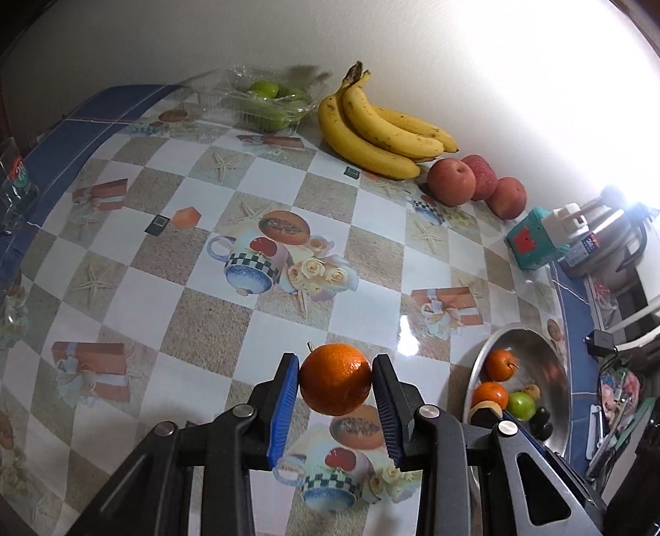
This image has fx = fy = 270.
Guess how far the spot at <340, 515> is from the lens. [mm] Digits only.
145

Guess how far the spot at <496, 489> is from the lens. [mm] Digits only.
40

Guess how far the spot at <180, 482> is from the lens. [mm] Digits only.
46

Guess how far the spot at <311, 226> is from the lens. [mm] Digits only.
276

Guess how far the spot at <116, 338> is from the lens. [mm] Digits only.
168

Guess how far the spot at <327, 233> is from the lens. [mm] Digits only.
278

